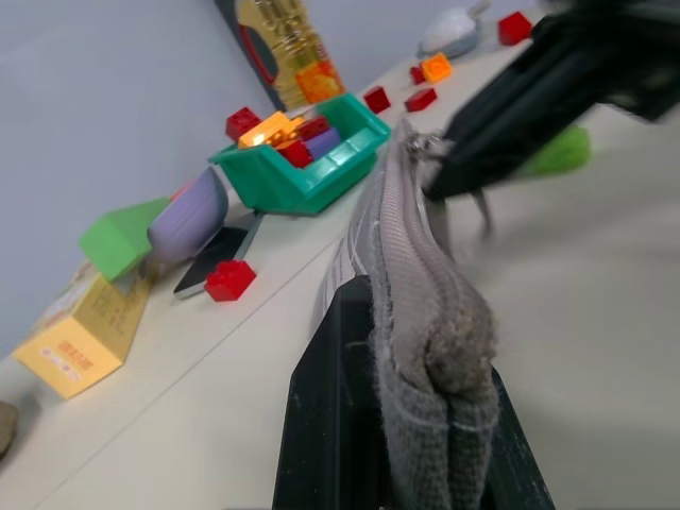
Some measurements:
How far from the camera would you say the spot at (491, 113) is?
150 mm
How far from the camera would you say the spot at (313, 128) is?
432 mm
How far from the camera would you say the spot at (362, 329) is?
68 mm
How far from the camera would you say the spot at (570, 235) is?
206 mm
